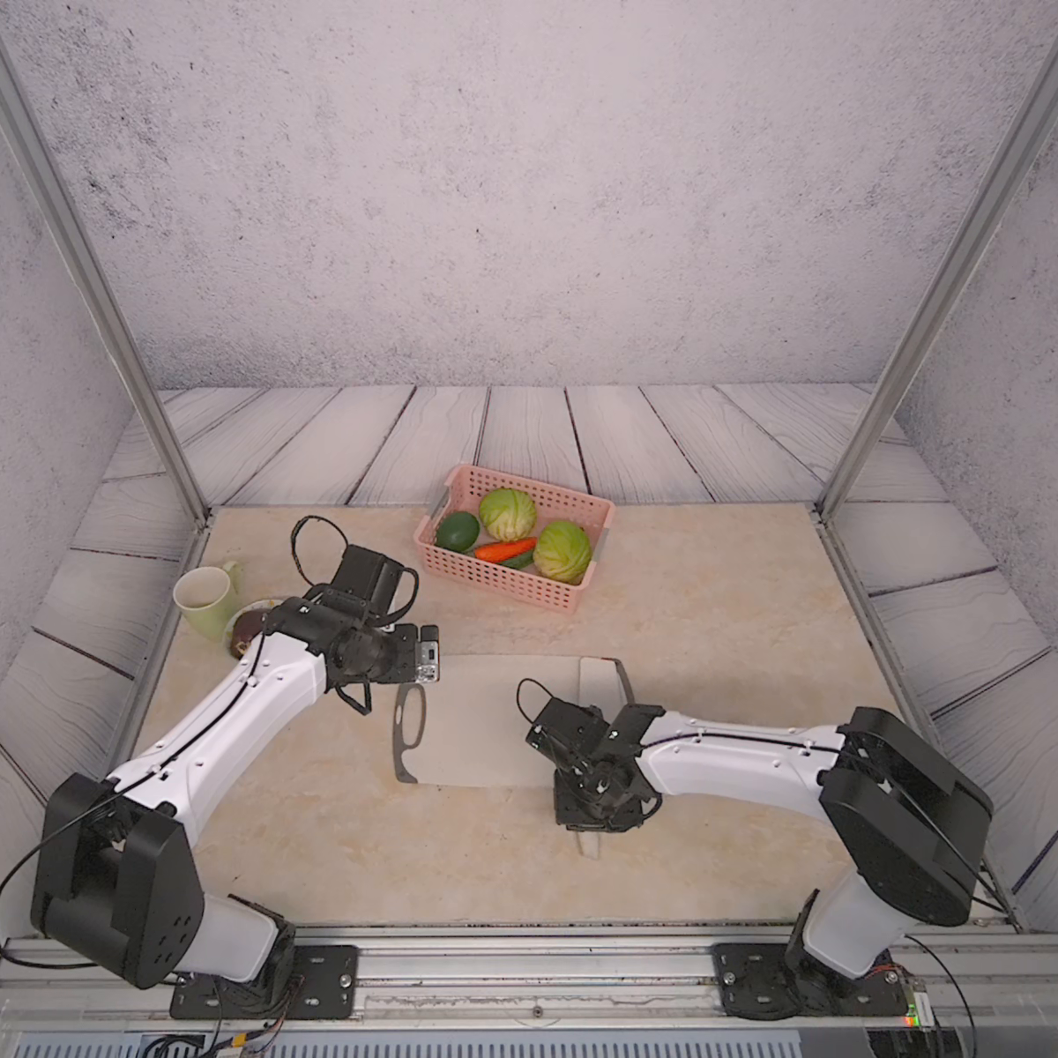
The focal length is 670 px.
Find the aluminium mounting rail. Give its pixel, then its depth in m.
(489, 992), 0.742 m
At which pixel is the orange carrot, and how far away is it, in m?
(494, 554), 1.129 m
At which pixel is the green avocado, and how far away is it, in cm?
(457, 530), 114.4 cm
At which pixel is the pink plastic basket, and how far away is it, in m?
(467, 486), 1.221 m
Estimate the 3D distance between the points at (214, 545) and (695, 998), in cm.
99.5
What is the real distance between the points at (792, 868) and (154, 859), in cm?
75.9
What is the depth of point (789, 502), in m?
1.26
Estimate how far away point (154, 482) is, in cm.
113.9
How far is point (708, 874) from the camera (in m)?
0.82
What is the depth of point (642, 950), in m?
0.78
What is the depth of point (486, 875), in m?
0.83
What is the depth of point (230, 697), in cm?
51.1
